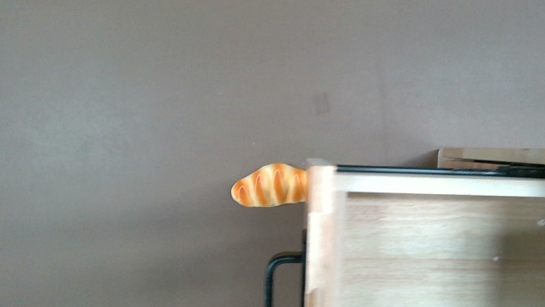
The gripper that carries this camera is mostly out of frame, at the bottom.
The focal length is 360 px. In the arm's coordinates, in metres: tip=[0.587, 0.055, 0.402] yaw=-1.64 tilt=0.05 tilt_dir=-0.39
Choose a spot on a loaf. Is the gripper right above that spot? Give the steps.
Loaf: at (268, 185)
Spot straight below the gripper: (287, 193)
Error right in the picture ≈ -0.026 m
Error up in the picture ≈ 0.013 m
Picture right, in the arm's axes = (cos(yaw), sin(yaw)) = (cos(-1.64), sin(-1.64)) = (-0.069, -0.998)
Picture up, in the arm's axes = (-sin(yaw), cos(yaw)) = (0.998, -0.069)
Move = error right * picture right + error up * picture up = -0.026 * (-0.069, -0.998) + 0.013 * (0.998, -0.069) = (0.015, 0.025) m
New position = tip + move = (0.587, 0.055) + (0.015, 0.025) = (0.602, 0.080) m
Distance to move = sqrt(0.015^2 + 0.025^2) = 0.029 m
Lined up (within 0.02 m)? 0.029 >= 0.02, so no
